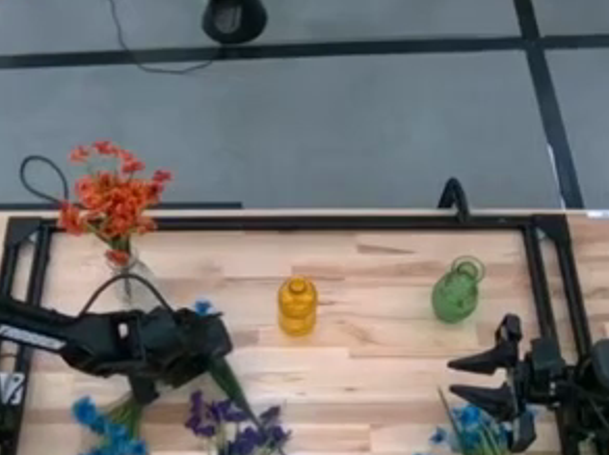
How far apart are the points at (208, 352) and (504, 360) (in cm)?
41.4
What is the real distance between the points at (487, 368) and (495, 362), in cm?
1.8
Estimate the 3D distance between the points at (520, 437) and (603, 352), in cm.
14.0
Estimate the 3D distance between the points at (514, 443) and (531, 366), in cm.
10.5
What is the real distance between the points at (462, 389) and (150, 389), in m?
0.46
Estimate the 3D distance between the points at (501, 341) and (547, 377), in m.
0.09
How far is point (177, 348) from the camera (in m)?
0.88
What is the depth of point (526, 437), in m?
0.80
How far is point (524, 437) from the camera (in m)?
0.80
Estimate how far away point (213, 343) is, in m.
0.97
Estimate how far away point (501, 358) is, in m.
0.88
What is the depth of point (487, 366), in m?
0.90
